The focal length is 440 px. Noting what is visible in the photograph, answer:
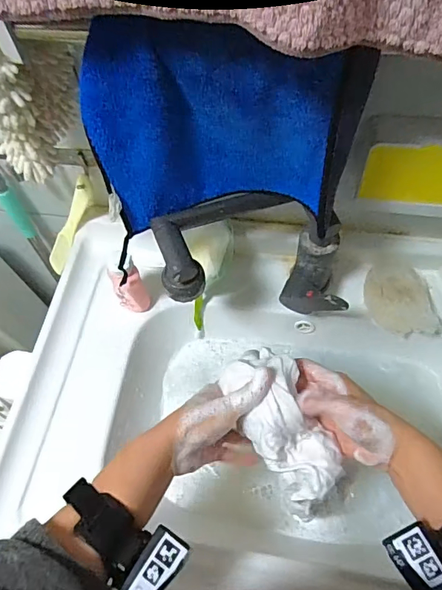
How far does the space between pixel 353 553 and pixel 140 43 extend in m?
0.552

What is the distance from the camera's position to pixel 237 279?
25.44 inches

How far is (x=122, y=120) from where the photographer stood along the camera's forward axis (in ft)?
1.224

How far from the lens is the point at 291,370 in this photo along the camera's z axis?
0.441 meters

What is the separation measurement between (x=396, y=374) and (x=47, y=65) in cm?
57.9

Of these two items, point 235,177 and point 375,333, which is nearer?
point 235,177

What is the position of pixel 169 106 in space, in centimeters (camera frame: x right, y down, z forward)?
(-4.3, -15.9, 37.3)

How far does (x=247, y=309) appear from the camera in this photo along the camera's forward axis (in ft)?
2.178

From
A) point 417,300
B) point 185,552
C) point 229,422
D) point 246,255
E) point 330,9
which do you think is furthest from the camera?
point 246,255

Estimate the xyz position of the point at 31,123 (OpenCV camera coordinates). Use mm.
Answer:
(-169, -152, 394)

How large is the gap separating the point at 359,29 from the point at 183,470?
0.369m

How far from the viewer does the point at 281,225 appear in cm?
62.3

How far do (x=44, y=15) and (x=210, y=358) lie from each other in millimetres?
491

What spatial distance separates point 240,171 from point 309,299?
7.56 inches

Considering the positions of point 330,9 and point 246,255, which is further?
point 246,255

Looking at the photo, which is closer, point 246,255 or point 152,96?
point 152,96

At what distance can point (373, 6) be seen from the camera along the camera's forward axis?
0.834ft

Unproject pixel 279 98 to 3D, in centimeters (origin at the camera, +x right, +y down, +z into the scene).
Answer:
(4.7, -15.7, 35.4)

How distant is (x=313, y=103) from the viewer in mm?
349

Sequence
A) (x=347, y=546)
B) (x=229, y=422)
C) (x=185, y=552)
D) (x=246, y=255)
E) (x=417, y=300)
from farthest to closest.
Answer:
1. (x=246, y=255)
2. (x=417, y=300)
3. (x=347, y=546)
4. (x=229, y=422)
5. (x=185, y=552)

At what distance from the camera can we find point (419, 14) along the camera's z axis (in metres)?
0.254

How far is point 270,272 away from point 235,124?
0.964 feet

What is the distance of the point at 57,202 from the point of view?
2.211ft
